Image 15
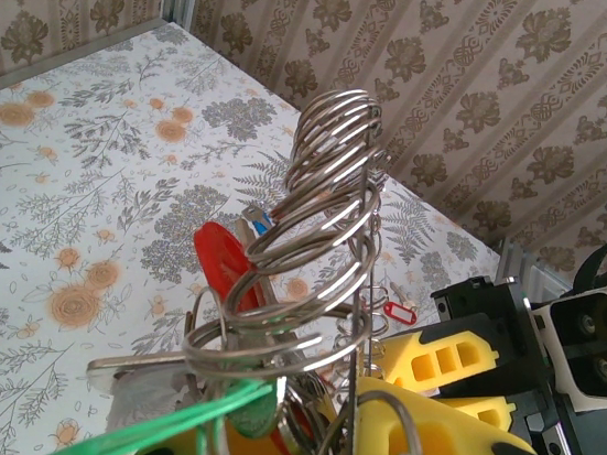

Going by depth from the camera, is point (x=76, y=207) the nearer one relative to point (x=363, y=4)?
Yes
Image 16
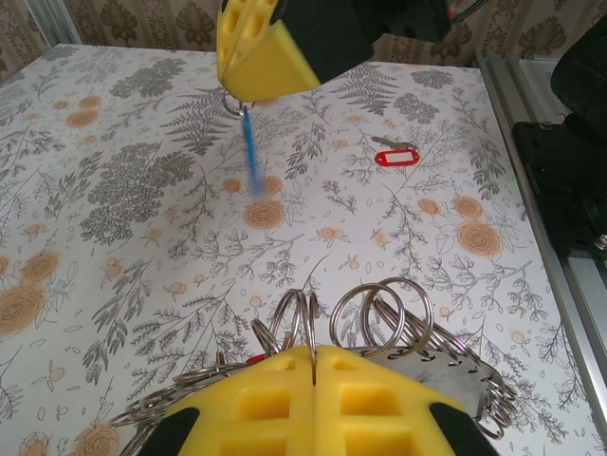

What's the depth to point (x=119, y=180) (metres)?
Roughly 0.399 m
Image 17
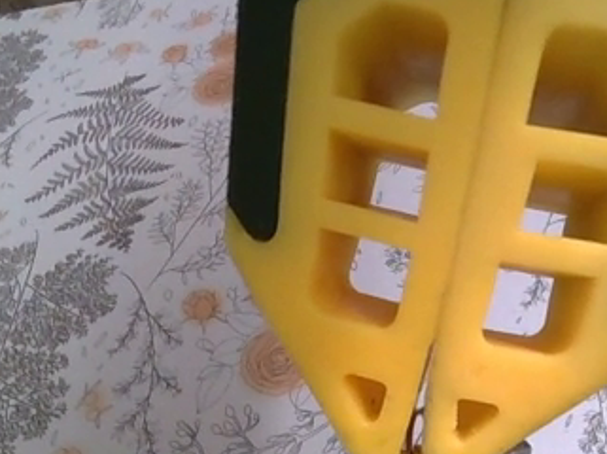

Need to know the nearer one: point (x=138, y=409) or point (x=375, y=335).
Point (x=375, y=335)
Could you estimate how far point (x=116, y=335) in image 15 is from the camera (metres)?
Roughly 0.429 m
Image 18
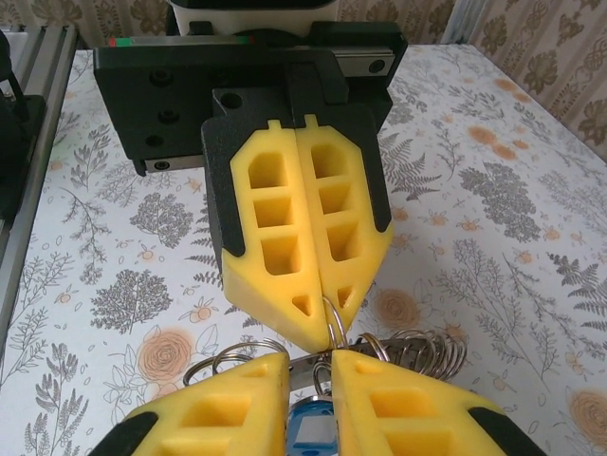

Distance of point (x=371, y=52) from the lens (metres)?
Roughly 0.133 m
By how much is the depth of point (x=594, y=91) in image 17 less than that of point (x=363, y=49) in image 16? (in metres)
0.091 m
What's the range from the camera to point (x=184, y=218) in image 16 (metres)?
Roughly 0.360 m
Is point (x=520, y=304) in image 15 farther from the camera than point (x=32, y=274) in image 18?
No
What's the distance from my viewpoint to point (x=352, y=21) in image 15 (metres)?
Roughly 0.676 m
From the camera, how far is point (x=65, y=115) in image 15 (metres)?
Roughly 0.564 m
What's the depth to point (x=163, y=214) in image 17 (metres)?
Roughly 0.429 m
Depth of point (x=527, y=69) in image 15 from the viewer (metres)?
Roughly 0.597 m
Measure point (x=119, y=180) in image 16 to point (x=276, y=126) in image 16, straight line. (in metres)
Roughly 0.191 m
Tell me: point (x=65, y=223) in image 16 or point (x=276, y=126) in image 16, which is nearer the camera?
Point (x=65, y=223) in image 16
